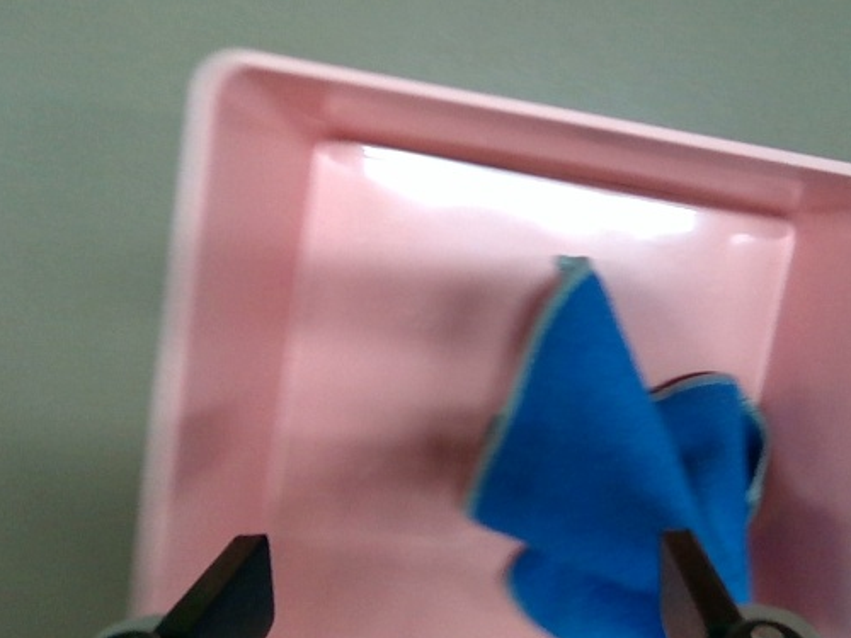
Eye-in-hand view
Before approaching the pink bin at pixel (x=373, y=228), the arm must first move 5 centimeters left and 8 centimeters up.
Projected onto the approach axis, the distance from the fingertips to the pink bin comes to 14 centimeters.
